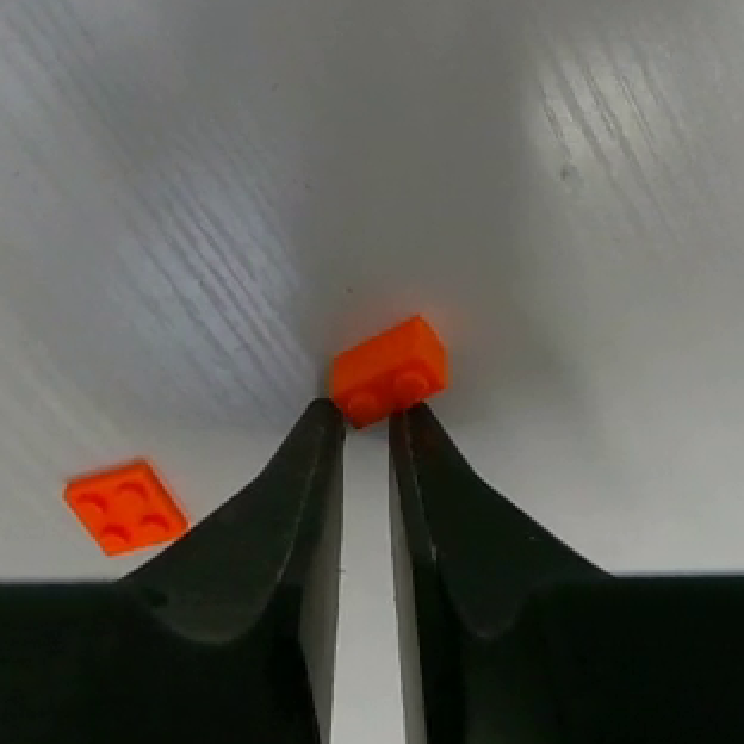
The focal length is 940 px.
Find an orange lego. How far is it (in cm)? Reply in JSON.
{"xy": [397, 368], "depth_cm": 13.9}
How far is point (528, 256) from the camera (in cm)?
13.2
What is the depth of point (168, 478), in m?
0.158
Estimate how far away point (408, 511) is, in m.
0.110
